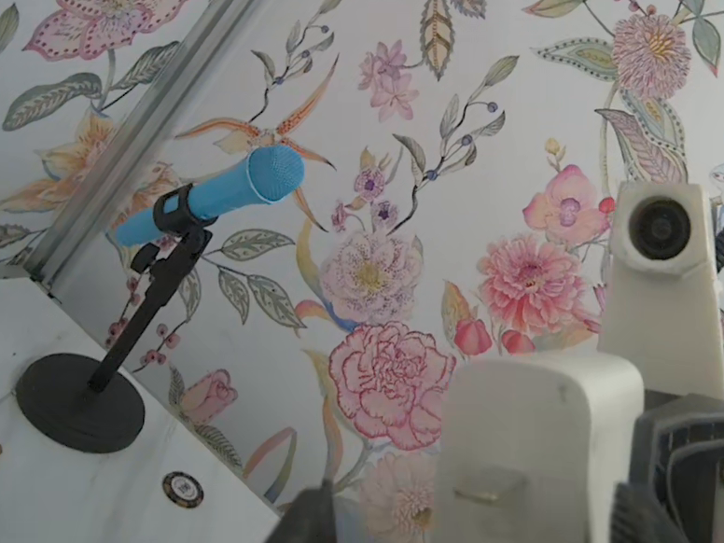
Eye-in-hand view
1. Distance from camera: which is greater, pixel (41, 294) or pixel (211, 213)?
In this photo, of pixel (41, 294) and pixel (211, 213), the more distant one is pixel (41, 294).
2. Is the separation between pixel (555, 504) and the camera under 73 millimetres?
no
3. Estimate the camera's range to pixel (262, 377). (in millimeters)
The range from the camera to pixel (262, 377) is 808 millimetres.
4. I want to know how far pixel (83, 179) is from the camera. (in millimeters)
The estimated depth of pixel (83, 179) from the camera is 826 millimetres.
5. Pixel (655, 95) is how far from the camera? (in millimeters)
From where the picture was taken, pixel (655, 95) is about 661 millimetres away.
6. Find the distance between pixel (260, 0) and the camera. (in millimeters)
Along the camera's viewing axis, pixel (260, 0) is 789 millimetres out.
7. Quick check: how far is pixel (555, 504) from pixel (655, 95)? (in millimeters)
A straight line from pixel (555, 504) to pixel (655, 95) would be 682 millimetres long.
